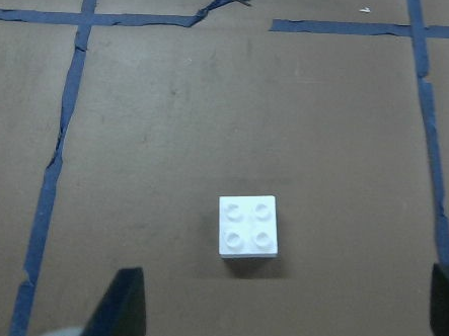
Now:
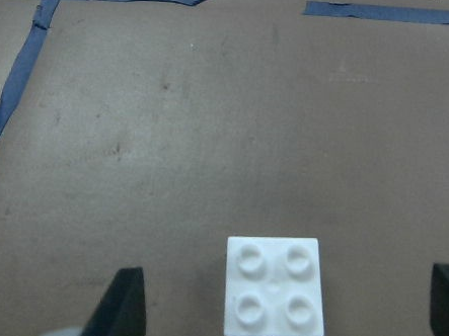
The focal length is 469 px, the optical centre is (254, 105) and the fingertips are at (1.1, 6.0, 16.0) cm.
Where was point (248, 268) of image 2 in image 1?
[232, 216]
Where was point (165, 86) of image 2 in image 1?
[173, 92]
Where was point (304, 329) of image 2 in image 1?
[265, 249]
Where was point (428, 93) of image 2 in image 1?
[356, 90]
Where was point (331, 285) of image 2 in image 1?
[285, 222]
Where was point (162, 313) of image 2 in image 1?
[182, 242]
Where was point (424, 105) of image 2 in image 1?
[353, 99]
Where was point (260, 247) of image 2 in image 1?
[239, 204]
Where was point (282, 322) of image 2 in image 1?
[252, 245]
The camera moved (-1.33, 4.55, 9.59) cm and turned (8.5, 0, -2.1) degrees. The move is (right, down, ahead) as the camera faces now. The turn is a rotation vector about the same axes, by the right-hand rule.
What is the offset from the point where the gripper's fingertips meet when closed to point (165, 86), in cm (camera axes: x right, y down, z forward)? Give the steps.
Same point in image 1: (173, 92)
Lens distortion: small
With the camera's turn undone = (173, 92) rotated by (-8.5, 0, 2.1) degrees = (172, 159)
Shift in y = 159 - 86 = 73 px
Pixels from centre = 159 - 105 = 54 px
Depth = (focal length × move down - pixels from centre × move ahead) / shift = (469 × 4.55 - 54 × 9.59) / 73 = (2133.95 - 517.86) / 73 = 1616.09 / 73 = 22.1 cm
Right of the camera = (x - centre x) × depth / focal length = (165 - 254) × 22.1 / 469 = -4.2 cm
Down from the camera = (y - centre y) × depth / focal length = (86 - 105) × 22.1 / 469 = -0.9 cm
From the fingertips = (right, down, depth) - fingertips = (-4.2, -0.9, 22.1) - (1.1, 6.0, 16.0) = (-5.3, -6.9, 6.1) cm
If I closed now, would that point be between the fingertips? no
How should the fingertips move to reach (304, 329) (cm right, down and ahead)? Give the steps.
Same point in image 1: (265, 249)
Lens distortion: small
With the camera's turn undone = (265, 249) rotated by (-8.5, 0, 2.1) degrees = (259, 330)
Shift in x = 259 - 304 = -45 px
Pixels from centre = 259 - 254 = 5 px
Depth = (focal length × move right - pixels from centre × move ahead) / shift = (469 × (-1.33) - 5 × 9.59) / (-45) = (-623.77 - 47.95) / (-45) = -671.72 / (-45) = 14.9 cm
Right of the camera = (x - centre x) × depth / focal length = (304 - 254) × 14.9 / 469 = 1.6 cm
Down from the camera = (y - centre y) × depth / focal length = (329 - 105) × 14.9 / 469 = 7.1 cm
From the fingertips = (right, down, depth) - fingertips = (1.6, 7.1, 14.9) - (1.1, 6.0, 16.0) = (0.5, 1.1, -1.1) cm
If I closed now, would that point be between the fingertips? maybe
